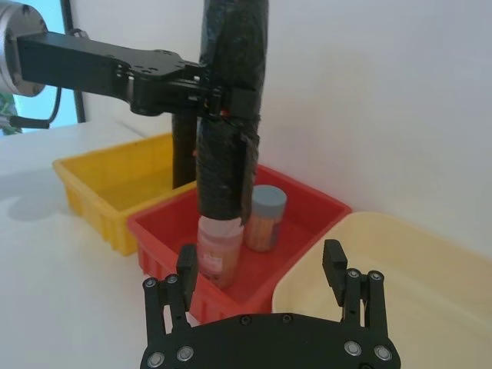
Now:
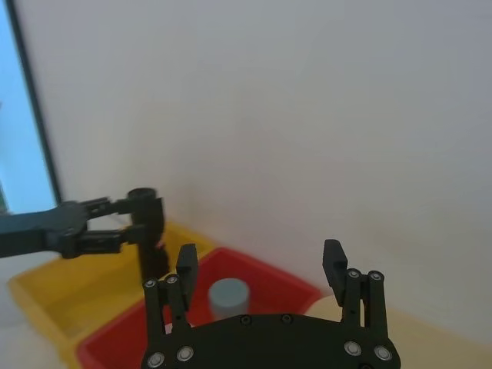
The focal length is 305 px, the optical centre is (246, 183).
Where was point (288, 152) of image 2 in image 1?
[345, 67]
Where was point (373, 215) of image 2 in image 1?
[421, 135]
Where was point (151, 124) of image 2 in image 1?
[198, 32]
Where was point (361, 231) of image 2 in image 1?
[405, 152]
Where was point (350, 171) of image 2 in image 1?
[408, 89]
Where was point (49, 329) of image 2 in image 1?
[99, 203]
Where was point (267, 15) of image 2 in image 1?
out of view
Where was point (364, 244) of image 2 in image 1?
[405, 164]
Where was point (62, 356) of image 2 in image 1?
[107, 231]
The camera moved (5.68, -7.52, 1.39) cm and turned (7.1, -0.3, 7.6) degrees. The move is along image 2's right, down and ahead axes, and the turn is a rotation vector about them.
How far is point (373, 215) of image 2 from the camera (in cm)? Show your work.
Match in image 1: (421, 135)
Lens distortion: small
Corrected for the turn = (421, 135) rotated by (-7.1, 0.3, -7.6) degrees = (415, 151)
Shift in y = 151 − 215 = -64 px
Pixels from centre = 151 − 183 = -32 px
Depth = (focal length × move down − pixels from centre × move ahead) ÷ shift = (305 × (-7.52) − (-32) × 1.39) ÷ (-64) = (-2293.6 − (-44.48)) ÷ (-64) = -2249.12 ÷ (-64) = 35.1 cm
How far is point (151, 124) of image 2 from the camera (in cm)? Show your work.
Match in image 1: (198, 32)
Lens distortion: small
Corrected for the turn = (198, 32) rotated by (-7.1, 0.3, -7.6) degrees = (186, 84)
Shift in y = 84 − 124 = -40 px
Pixels from centre = 84 − 183 = -99 px
Depth = (focal length × move down − pixels from centre × move ahead) ÷ shift = (305 × (-7.52) − (-99) × 1.39) ÷ (-40) = (-2293.6 − (-137.61)) ÷ (-40) = -2155.99 ÷ (-40) = 53.9 cm
